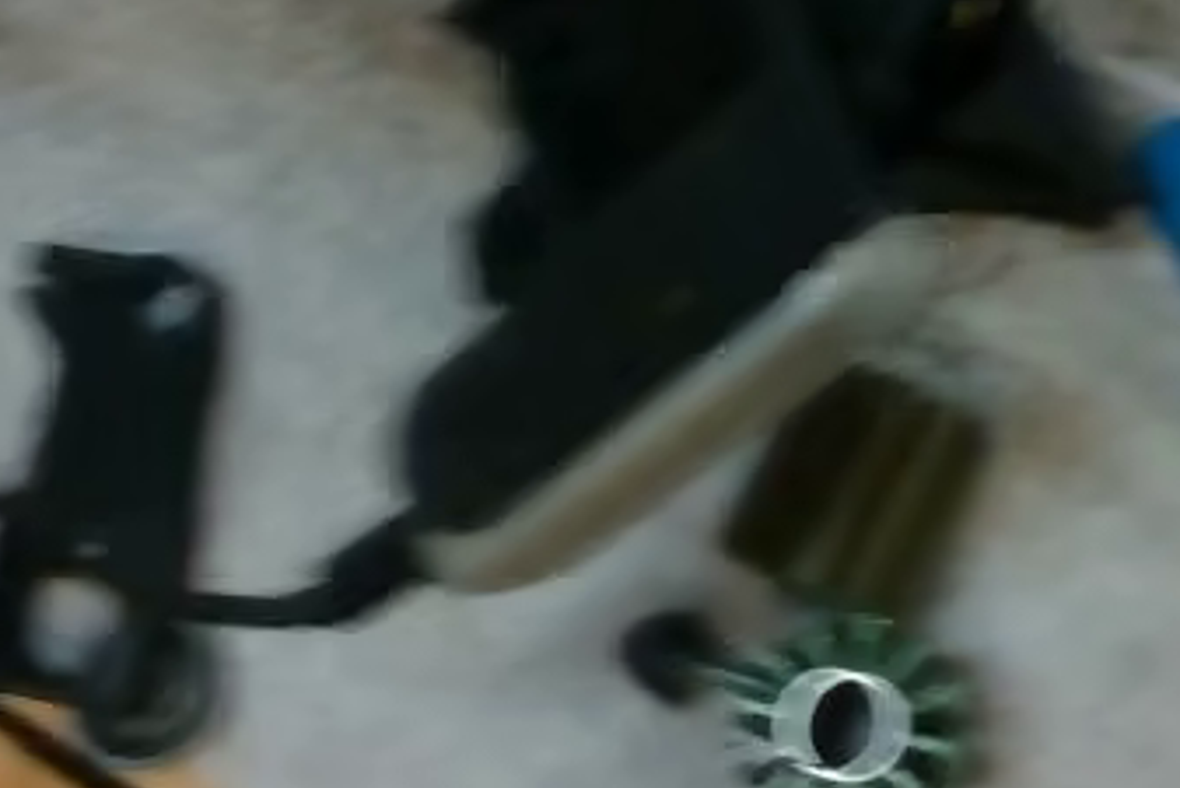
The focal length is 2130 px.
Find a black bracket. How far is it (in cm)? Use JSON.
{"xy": [103, 523], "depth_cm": 41.9}
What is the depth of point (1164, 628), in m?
0.397
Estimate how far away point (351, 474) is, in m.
0.428
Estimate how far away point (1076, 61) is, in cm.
42.2
